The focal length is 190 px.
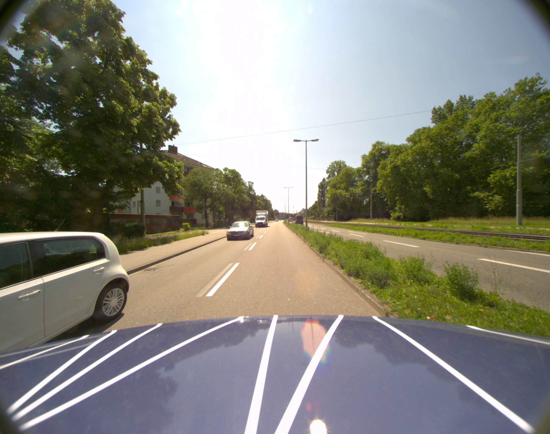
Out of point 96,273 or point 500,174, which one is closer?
point 96,273

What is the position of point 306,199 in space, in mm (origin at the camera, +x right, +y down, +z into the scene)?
(2833, -1811, 17770)

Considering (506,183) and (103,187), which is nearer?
(103,187)

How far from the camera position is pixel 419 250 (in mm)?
9521

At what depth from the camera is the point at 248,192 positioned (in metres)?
59.8

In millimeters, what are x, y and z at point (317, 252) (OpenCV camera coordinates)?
(1795, 1437, 8289)

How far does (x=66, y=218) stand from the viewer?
10.2 m

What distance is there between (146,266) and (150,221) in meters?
19.8

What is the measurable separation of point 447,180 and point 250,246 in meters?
41.3

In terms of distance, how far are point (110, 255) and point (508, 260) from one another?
40.1 feet

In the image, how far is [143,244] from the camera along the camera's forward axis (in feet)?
34.6

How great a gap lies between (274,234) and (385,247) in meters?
11.3

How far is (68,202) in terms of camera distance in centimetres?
981

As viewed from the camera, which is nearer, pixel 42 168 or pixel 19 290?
pixel 19 290

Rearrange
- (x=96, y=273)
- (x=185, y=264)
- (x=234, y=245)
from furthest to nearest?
(x=234, y=245)
(x=185, y=264)
(x=96, y=273)

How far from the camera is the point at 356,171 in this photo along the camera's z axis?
2568 inches

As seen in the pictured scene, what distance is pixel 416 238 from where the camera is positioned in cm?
1491

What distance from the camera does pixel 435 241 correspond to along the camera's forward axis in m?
12.9

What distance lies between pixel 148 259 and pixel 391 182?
4676 centimetres

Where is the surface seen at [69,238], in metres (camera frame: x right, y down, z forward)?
(-10.72, 0.98, 10.03)

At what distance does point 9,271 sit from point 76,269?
73 centimetres

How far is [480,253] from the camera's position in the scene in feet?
28.7

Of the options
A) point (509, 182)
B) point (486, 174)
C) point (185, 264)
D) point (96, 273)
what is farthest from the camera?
point (486, 174)
